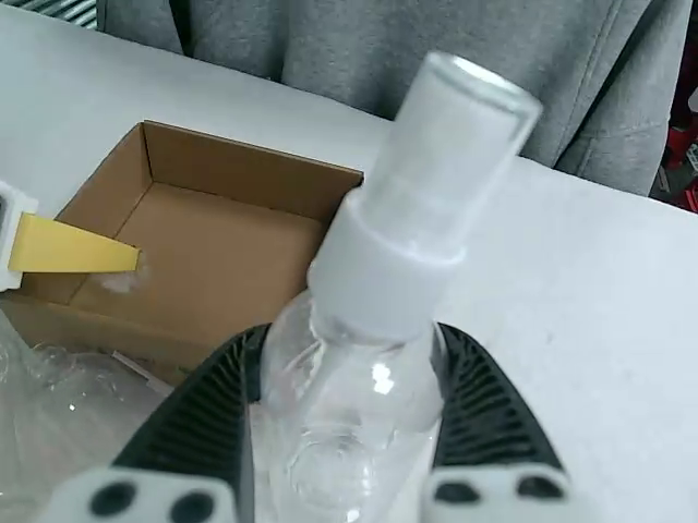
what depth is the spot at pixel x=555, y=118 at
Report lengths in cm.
The depth is 47.8 cm.
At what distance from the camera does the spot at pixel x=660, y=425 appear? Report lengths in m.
Looks like 0.309 m.
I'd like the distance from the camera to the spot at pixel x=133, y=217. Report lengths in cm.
I'd estimate 35.2 cm.
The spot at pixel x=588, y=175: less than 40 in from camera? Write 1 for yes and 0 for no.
1
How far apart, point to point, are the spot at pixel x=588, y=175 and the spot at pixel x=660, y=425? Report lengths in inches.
Approximately 10.8 in.
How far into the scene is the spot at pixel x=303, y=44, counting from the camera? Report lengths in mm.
Around 480 mm.
